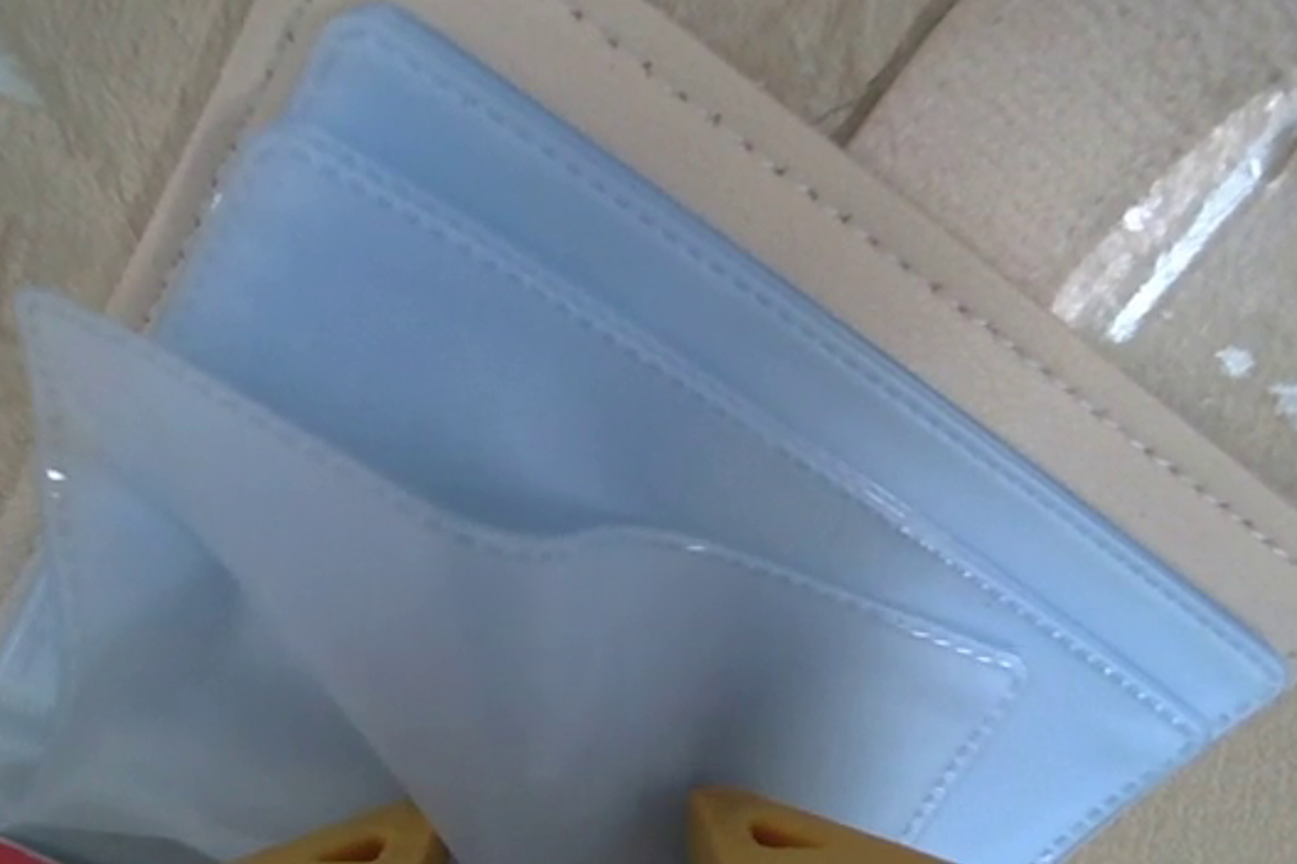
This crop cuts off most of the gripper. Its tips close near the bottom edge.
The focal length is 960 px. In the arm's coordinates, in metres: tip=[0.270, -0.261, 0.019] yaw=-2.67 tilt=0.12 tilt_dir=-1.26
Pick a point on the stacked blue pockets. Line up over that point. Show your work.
Stacked blue pockets: pixel (761, 466)
Spot straight below the gripper: (561, 833)
Error right in the image ≈ 0.016 m
Error up in the image ≈ 0.039 m
Image right, in the arm's axes = (cos(yaw), sin(yaw)) = (cos(-2.67), sin(-2.67)) = (-0.891, -0.454)
Image up, in the arm's axes = (-sin(yaw), cos(yaw)) = (0.454, -0.891)
Move = error right · image right + error up · image up = 0.016 · (-0.891, -0.454) + 0.039 · (0.454, -0.891) = (0.003, -0.042) m
Goal = tip + move = (0.270, -0.261) + (0.003, -0.042) = (0.273, -0.303) m
Length of the move = √(0.003² + (-0.042)²) = 0.042 m
Lined up to begin with (within 0.02 m)? 0.042 ≥ 0.02, so no
